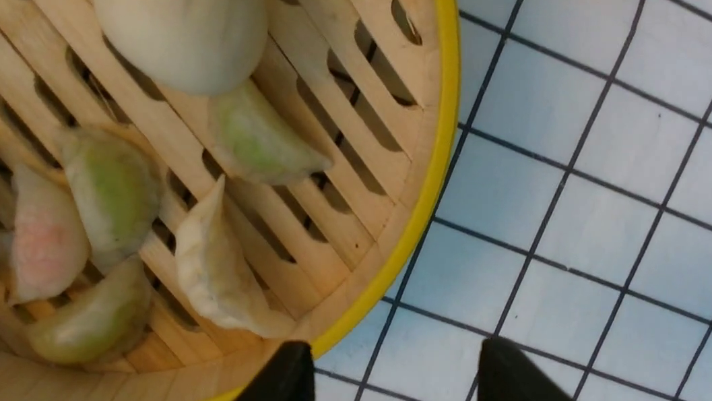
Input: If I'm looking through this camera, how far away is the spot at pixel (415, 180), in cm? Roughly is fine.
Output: 21 cm.
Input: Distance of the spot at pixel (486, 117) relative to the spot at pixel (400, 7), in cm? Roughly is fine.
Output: 6 cm.
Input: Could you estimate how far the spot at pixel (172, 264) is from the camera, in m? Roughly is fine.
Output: 0.22 m.
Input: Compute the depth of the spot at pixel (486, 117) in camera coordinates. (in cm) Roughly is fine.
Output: 25 cm.
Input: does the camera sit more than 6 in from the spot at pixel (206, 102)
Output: Yes.
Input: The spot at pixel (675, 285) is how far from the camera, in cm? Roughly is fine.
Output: 28 cm.
